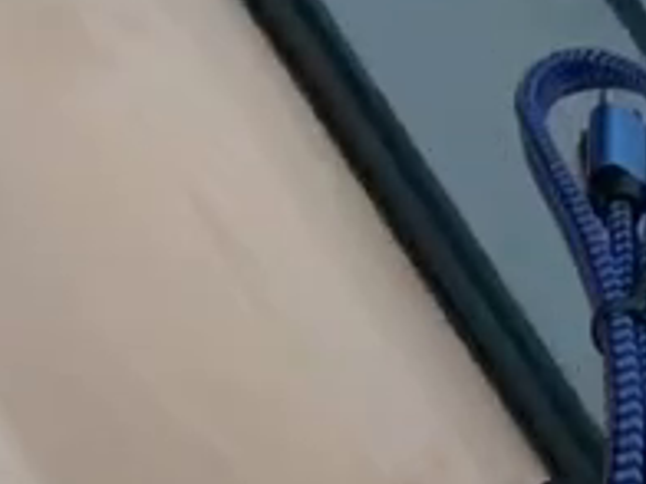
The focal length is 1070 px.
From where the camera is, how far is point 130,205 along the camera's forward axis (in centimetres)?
40.6

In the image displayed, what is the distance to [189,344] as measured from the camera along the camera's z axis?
0.390 m

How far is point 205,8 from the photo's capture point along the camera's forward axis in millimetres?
452

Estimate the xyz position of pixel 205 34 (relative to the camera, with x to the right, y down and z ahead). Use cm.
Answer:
(-4.3, -8.0, 44.7)

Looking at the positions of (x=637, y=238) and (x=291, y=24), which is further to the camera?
(x=291, y=24)

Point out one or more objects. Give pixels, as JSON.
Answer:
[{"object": "blue-purple USB-C cable", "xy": [634, 301]}]

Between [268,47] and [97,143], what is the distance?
0.271 feet

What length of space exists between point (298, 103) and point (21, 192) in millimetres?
111

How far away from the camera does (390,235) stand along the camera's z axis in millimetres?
433

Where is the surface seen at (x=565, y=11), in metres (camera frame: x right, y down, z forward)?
(0.412, -0.392, 1.808)

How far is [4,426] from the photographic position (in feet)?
1.180

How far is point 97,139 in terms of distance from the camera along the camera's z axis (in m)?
0.413

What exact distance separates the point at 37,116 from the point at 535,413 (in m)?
0.209

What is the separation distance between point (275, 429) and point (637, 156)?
260mm

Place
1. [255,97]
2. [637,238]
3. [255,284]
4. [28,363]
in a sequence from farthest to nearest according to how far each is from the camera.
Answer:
[255,97] > [255,284] > [28,363] > [637,238]

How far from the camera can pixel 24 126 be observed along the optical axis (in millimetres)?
407

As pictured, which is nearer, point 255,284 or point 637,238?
point 637,238

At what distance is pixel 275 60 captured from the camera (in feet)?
1.480
